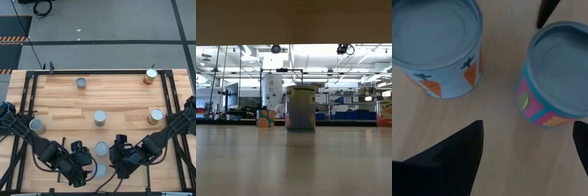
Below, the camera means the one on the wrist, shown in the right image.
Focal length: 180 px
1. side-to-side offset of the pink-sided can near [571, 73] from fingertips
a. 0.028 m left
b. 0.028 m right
b. 0.028 m right
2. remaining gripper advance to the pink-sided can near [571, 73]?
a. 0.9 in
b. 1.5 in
a. 0.9 in
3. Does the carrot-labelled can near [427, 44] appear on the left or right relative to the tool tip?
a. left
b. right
a. left
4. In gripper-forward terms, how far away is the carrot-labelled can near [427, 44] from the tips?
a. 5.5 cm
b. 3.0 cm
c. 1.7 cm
c. 1.7 cm
